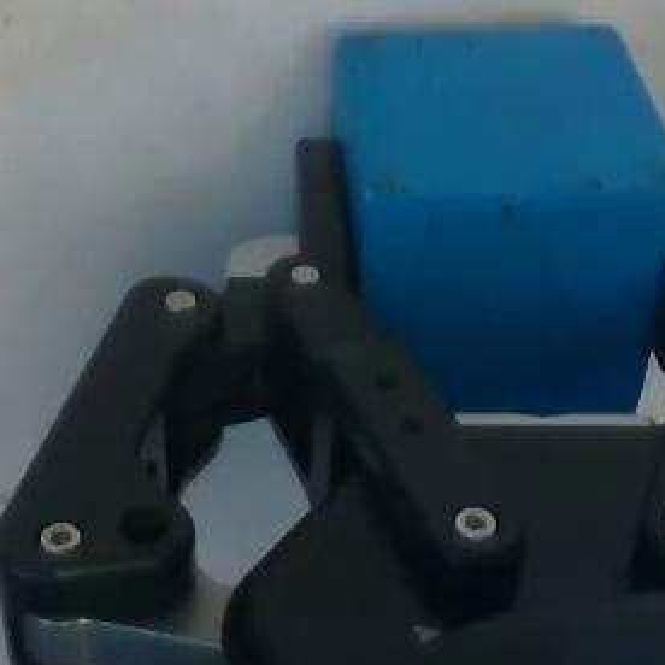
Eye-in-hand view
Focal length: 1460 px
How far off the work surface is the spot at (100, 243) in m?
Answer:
0.000 m
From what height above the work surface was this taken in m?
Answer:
0.234 m
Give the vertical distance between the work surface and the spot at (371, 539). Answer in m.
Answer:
0.135 m
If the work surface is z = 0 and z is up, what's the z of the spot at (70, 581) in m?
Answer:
0.132 m
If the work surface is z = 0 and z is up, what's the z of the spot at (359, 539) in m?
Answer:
0.135 m
